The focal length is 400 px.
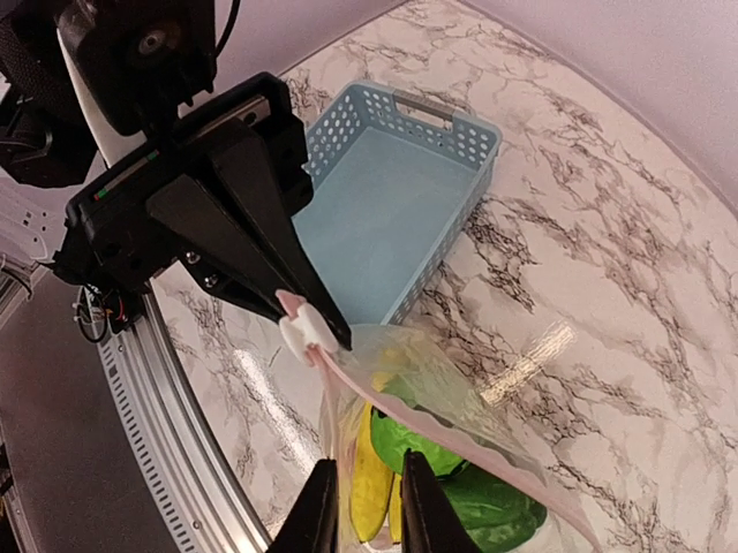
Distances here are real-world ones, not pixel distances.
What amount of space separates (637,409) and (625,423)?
0.02 metres

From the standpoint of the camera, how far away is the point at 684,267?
0.36m

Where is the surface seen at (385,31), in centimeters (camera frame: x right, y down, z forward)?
(4.6, -42.1, 60.7)

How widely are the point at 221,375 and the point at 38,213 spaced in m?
0.31

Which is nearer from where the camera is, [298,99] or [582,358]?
[582,358]

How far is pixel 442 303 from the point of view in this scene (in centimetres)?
42.5

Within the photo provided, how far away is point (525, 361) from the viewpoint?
38.2 cm

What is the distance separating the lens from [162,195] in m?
0.12

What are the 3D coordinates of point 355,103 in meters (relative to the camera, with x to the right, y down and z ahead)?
(-0.005, -0.217, 0.477)

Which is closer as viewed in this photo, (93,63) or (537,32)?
(93,63)

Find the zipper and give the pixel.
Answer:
[437,430]

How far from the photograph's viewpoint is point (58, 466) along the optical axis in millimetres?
473

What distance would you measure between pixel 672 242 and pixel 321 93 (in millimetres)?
543

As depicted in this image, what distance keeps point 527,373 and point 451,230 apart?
6.61 inches

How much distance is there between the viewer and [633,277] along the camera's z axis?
37.8 centimetres

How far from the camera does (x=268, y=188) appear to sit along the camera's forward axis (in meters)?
0.13

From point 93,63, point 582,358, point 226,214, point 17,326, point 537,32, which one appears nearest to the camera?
point 93,63

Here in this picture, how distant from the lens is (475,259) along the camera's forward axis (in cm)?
43.3
